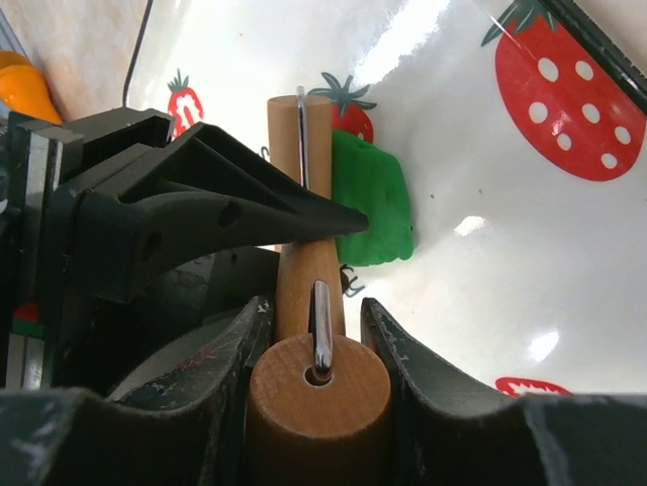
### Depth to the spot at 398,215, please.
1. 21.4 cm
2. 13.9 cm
1.

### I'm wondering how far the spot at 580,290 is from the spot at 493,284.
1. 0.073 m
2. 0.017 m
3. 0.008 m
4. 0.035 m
4.

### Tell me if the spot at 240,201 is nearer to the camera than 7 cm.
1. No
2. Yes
1.

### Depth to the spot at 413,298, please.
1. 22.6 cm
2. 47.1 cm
1.

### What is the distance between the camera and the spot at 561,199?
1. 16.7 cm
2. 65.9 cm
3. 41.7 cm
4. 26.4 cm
1.

